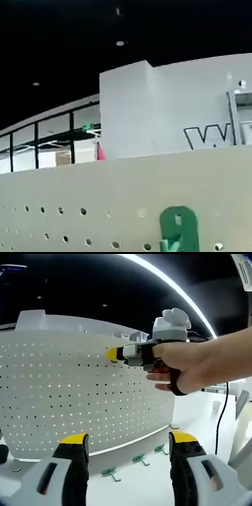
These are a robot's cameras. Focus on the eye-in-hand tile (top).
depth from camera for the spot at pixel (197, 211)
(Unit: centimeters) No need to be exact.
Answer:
About 12 centimeters
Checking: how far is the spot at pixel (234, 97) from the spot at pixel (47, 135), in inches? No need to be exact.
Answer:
About 143 inches
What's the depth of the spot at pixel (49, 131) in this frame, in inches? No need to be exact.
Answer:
About 169 inches
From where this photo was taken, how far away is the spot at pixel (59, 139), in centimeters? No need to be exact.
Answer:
About 415 centimeters
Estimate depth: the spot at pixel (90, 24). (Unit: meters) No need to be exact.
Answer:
About 2.28 meters
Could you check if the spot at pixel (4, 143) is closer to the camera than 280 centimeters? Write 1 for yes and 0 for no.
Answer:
0
